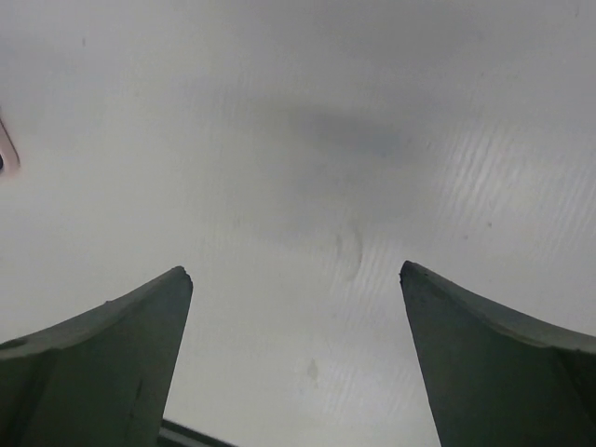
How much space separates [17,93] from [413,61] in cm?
30.8

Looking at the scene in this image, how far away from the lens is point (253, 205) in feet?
0.89

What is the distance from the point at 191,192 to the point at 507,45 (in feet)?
0.75

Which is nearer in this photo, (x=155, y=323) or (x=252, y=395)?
(x=155, y=323)

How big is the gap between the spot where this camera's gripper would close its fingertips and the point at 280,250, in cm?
12.8

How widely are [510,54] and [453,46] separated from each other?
32 mm

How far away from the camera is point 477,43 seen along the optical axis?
0.21 m

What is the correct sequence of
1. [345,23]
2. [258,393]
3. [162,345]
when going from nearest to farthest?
[162,345], [345,23], [258,393]

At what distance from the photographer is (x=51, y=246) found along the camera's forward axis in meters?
0.33

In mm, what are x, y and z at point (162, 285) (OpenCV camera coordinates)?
(-45, 19, 119)

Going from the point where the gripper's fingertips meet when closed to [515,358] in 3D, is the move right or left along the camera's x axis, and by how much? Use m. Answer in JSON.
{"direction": "right", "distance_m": 0.044}

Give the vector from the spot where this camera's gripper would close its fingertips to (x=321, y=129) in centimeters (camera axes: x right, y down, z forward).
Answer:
(1.7, -8.3, 9.4)

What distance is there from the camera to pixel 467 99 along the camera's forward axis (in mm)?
217

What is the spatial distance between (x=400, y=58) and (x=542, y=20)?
0.249ft

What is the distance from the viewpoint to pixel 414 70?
0.22 m

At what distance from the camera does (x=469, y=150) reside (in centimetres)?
22.5

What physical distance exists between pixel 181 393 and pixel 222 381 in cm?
5.1

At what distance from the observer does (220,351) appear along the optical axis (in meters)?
0.32

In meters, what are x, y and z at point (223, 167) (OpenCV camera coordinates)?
(-0.056, -0.045, 0.269)

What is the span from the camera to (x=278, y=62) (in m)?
0.24

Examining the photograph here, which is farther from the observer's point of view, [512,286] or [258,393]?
[258,393]

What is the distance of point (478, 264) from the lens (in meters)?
0.24

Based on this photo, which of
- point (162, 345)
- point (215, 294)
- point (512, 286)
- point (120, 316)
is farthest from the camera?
point (215, 294)

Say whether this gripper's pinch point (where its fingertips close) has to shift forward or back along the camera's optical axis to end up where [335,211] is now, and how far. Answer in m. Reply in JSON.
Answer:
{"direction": "forward", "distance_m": 0.108}

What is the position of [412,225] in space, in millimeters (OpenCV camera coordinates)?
(77, -2, 247)

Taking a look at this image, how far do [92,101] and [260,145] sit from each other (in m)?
0.14

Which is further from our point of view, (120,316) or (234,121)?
(234,121)
